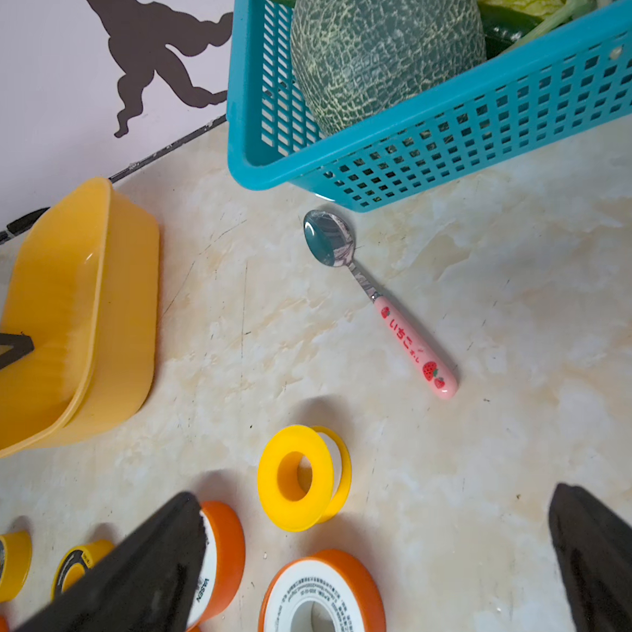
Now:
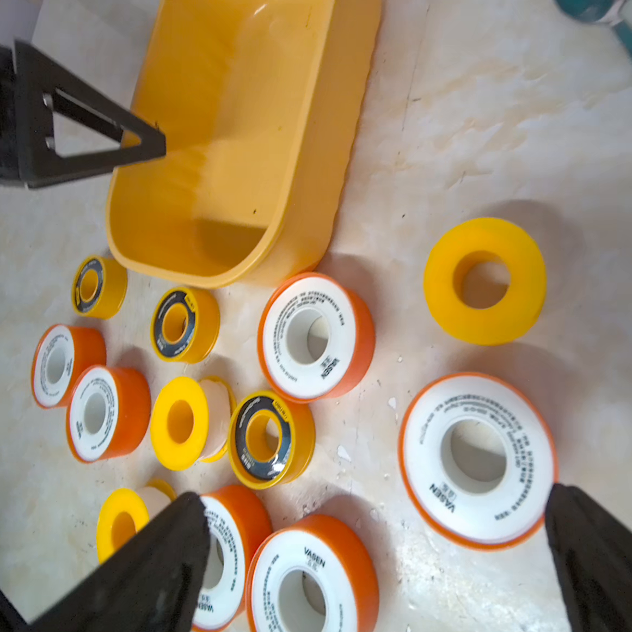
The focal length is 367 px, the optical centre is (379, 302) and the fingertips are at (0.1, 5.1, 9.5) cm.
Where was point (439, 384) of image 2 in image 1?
[280, 578]
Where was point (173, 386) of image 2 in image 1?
out of view
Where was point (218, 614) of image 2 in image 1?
out of view
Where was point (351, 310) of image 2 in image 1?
[212, 529]
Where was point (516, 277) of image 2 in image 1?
[315, 468]
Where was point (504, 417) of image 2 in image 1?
[328, 591]
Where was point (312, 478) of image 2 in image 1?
out of view
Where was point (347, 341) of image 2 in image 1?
[212, 558]
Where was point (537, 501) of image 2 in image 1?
out of view
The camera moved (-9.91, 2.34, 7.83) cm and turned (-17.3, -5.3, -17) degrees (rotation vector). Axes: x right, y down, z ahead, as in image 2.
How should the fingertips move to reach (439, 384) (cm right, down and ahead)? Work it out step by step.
In image 1: (280, 578)
Lens distortion: small
With the camera's turn undone = (280, 578) rotated by (17.3, 5.3, 17) degrees = (278, 402)
Parallax in x = 278 - 439 = -161 px
Pixels from centre = 278 - 379 = -101 px
Depth = (focal length * move right - pixels from centre * move ahead) / parallax = (367 * (-9.91) - (-101) * 7.83) / (-161) = (-3636.97 - (-790.83)) / (-161) = -2846.14 / (-161) = 17.7 cm
Right of the camera ≈ 2.9 cm
Down from the camera ≈ 3.7 cm
From the fingertips = (right, down, depth) - fingertips = (2.9, 3.7, 17.7) - (0.1, 5.1, 9.5) = (2.8, -1.4, 8.2) cm
Between the fingers? no
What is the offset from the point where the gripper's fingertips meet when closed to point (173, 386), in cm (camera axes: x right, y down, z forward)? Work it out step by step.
In image 1: out of view, so can't triangulate
Depth by eye ≈ 26.2 cm
Right of the camera ≈ -14.7 cm
Down from the camera ≈ 5.6 cm
From the fingertips = (right, down, depth) - fingertips = (-14.7, 5.6, 26.2) - (0.1, 5.1, 9.5) = (-14.8, 0.5, 16.7) cm
Between the fingers? no
